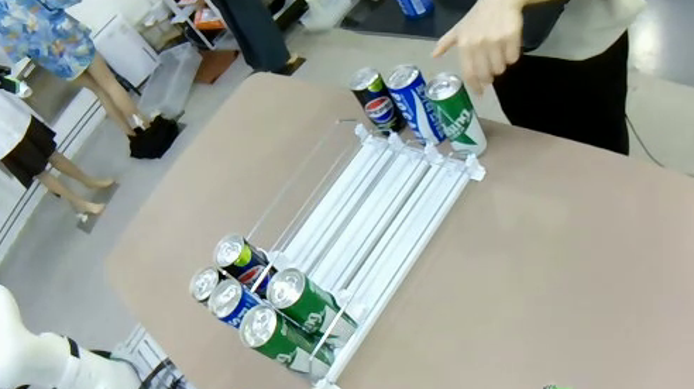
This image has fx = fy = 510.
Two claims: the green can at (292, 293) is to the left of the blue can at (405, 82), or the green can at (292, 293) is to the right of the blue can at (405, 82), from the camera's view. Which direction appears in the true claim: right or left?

Left.

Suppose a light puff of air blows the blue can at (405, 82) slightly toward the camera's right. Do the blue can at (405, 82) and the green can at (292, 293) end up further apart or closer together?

Further apart.

